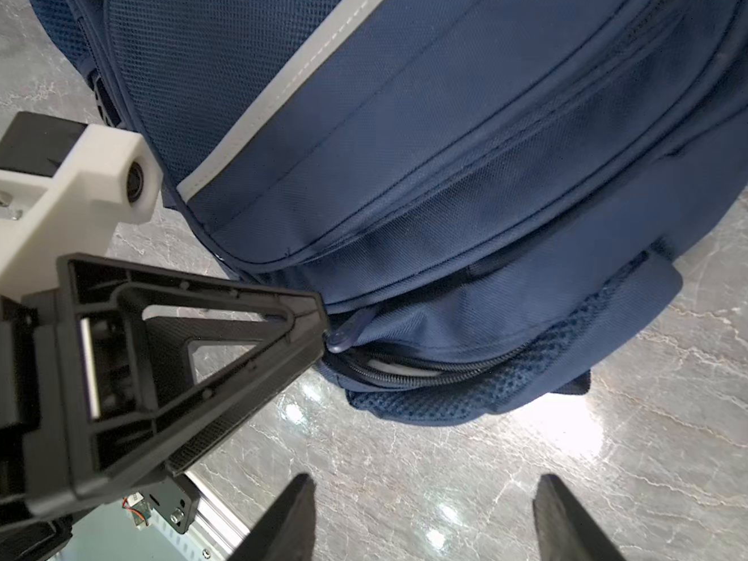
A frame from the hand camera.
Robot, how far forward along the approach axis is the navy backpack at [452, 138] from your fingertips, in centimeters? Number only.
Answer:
7.1
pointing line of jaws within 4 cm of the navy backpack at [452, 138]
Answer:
Nope.
